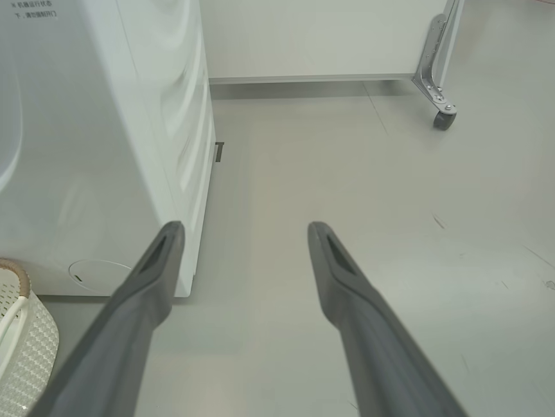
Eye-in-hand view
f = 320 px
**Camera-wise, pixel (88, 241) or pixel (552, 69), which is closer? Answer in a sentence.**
Pixel (88, 241) and pixel (552, 69) differ in depth, and the closer of them is pixel (88, 241).

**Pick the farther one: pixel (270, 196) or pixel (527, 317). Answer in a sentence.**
Of pixel (270, 196) and pixel (527, 317), the one sitting further away is pixel (270, 196).

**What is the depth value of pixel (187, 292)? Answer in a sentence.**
The z-distance from the camera to pixel (187, 292) is 481 millimeters.

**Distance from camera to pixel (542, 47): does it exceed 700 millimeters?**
yes

